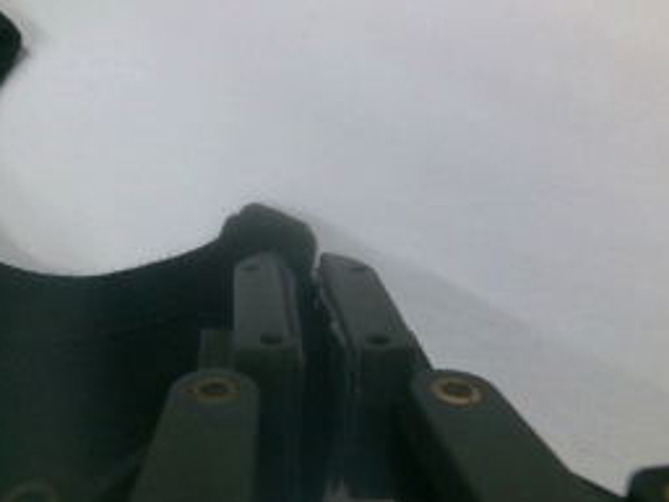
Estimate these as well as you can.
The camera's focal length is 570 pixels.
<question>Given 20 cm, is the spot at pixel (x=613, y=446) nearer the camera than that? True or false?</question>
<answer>true</answer>
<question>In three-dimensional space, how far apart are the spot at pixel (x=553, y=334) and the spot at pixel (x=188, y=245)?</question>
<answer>approx. 7.3 cm</answer>
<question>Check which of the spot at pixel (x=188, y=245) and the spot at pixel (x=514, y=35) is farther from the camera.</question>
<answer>the spot at pixel (x=514, y=35)</answer>
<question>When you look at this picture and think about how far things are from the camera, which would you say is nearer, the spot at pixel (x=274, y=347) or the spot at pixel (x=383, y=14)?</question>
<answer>the spot at pixel (x=274, y=347)</answer>
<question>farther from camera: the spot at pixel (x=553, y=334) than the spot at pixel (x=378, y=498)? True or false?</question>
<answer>true</answer>
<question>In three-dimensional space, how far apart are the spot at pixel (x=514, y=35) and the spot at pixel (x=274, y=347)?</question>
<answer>approx. 11.4 cm</answer>
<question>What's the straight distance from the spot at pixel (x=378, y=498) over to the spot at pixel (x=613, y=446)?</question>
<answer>approx. 4.9 cm</answer>
